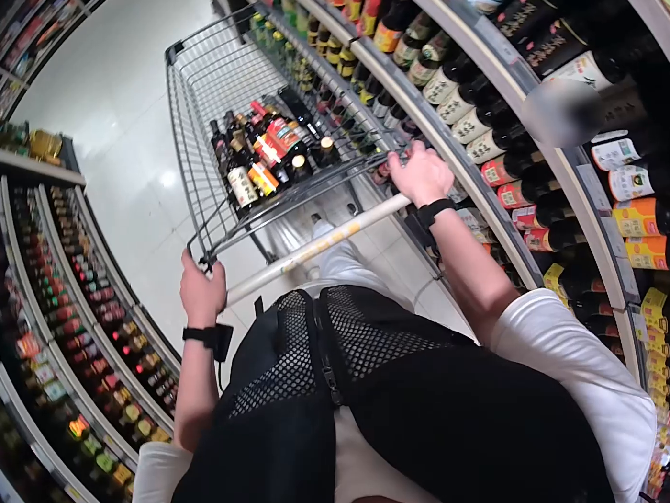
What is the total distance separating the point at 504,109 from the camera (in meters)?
0.48

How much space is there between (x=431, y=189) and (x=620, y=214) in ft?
1.19

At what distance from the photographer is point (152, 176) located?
144.9cm

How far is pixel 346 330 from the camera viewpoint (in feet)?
1.00

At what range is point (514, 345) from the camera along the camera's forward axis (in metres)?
0.25

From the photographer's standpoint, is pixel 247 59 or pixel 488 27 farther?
pixel 247 59

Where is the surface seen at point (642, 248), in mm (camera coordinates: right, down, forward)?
(542, -10, 305)

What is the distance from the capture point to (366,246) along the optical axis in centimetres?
150.0

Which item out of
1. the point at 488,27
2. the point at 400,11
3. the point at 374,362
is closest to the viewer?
the point at 374,362

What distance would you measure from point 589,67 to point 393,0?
1.512 ft

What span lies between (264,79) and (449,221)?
37.58 inches

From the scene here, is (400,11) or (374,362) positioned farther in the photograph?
(400,11)

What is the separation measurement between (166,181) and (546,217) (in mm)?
1783

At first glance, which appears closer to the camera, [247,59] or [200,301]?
[200,301]

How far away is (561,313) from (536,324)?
32 millimetres

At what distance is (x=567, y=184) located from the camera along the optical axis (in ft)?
1.25

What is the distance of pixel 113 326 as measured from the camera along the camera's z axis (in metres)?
1.21

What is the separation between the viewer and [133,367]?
1119mm

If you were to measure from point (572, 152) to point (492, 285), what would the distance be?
28.5 cm

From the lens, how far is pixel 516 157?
541 millimetres

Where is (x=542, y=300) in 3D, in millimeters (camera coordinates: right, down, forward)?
(226, 54, 261)

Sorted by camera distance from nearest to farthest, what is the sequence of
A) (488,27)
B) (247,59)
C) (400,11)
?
(488,27) → (400,11) → (247,59)

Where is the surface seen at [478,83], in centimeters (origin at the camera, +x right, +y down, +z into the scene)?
(28.0, -35.0, 47.7)
